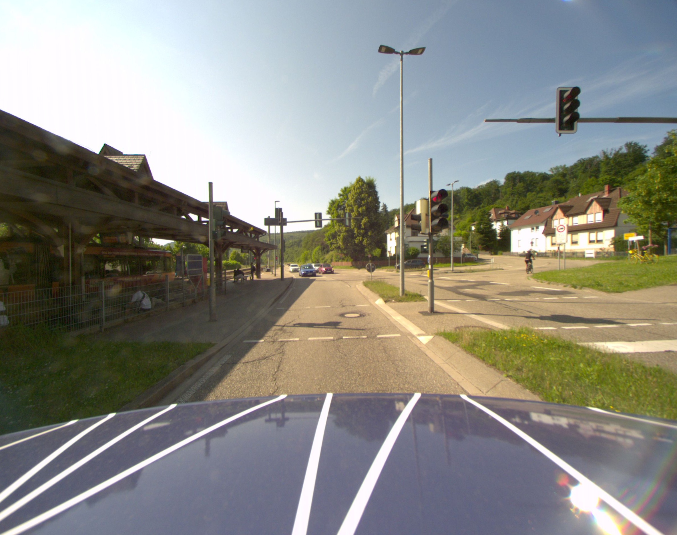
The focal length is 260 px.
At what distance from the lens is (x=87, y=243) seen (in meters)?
7.25

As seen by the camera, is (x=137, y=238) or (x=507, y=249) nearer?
(x=137, y=238)

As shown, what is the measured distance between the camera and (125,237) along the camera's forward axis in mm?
9300

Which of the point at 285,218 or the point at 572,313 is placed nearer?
the point at 572,313

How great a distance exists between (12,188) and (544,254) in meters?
63.8

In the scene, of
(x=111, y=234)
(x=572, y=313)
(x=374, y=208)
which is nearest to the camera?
(x=572, y=313)

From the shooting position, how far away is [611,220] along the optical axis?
41.1 metres

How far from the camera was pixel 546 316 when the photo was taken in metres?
7.65

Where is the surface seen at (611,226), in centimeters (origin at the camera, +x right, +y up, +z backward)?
(4126, 625, -4076)

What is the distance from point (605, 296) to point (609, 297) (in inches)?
7.8

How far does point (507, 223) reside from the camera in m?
76.6

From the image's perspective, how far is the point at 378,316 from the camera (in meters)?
8.26

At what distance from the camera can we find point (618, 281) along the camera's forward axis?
12983 millimetres

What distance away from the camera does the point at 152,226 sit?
25.1 ft

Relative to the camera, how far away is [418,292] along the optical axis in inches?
549

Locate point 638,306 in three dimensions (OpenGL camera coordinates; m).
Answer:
(9.72, -1.27, -8.81)

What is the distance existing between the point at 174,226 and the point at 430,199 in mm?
8276

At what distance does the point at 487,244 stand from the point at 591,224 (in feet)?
87.7

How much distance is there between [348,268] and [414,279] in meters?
30.5

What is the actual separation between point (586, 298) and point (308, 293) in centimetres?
1191

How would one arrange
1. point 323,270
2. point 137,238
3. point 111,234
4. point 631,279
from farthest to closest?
point 323,270, point 631,279, point 137,238, point 111,234

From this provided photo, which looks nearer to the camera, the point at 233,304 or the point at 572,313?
the point at 572,313

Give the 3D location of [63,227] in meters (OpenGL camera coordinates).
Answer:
(-7.50, 1.09, -6.83)
